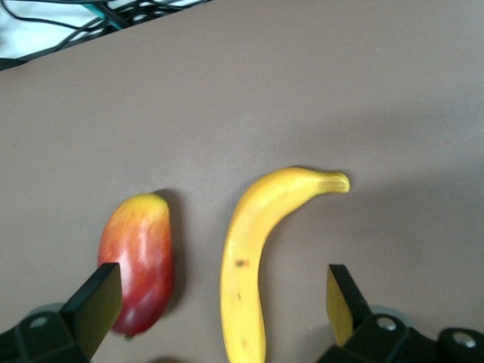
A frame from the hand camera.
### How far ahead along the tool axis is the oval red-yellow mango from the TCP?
116 mm

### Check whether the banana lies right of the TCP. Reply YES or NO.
YES

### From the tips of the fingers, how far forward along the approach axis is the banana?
112 mm

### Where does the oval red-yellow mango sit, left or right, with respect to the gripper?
left

